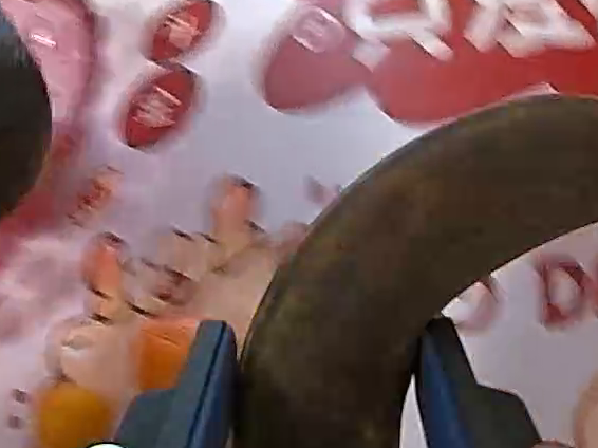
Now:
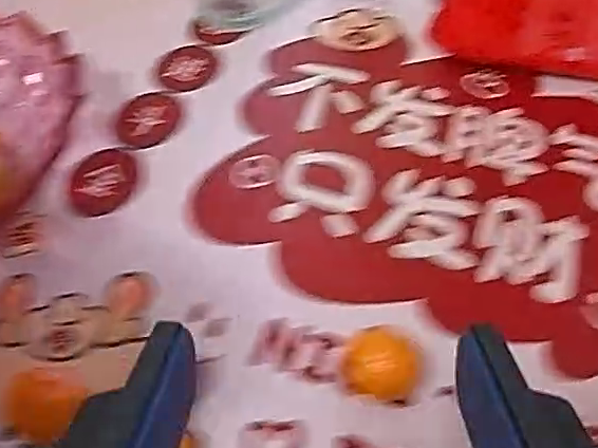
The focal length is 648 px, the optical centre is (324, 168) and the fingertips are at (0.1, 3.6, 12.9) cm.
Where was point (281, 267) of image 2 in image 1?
[389, 110]
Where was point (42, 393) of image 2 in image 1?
[169, 351]
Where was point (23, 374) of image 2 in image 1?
[142, 341]
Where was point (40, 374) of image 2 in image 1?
[160, 332]
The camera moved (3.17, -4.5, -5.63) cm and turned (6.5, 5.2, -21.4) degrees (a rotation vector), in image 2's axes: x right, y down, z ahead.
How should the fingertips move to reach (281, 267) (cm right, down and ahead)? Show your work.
In image 1: (389, 110)
Lens distortion: small
Corrected for the turn = (389, 110) rotated by (-6.5, -5.2, 21.4) degrees = (334, 199)
Disparity in y = 199 - 267 = -68 px
Pixels from centre = 199 - 168 = 31 px
Depth = (focal length · move down - pixels from centre · move ahead) / disparity = (648 · (-4.5) - 31 · (-5.63)) / (-68) = (-2916 - (-174.53)) / (-68) = -2741.47 / (-68) = 40.3 cm
Right of the camera = (x - centre x) · depth / focal length = (281 - 324) · 40.3 / 648 = -2.7 cm
Down from the camera = (y - centre y) · depth / focal length = (267 - 168) · 40.3 / 648 = 6.2 cm
From the fingertips = (right, down, depth) - fingertips = (-2.7, 6.2, 40.3) - (0.1, 3.6, 12.9) = (-2.8, 2.6, 27.4) cm
Between the fingers? no
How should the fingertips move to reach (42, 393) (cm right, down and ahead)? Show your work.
In image 1: (169, 351)
Lens distortion: too large to triangulate
Estimated depth ≈ 28.9 cm
Right of the camera ≈ -14.1 cm
Down from the camera ≈ 11.3 cm
From the fingertips = (right, down, depth) - fingertips = (-14.1, 11.3, 28.9) - (0.1, 3.6, 12.9) = (-14.2, 7.7, 16.0) cm
Between the fingers? no
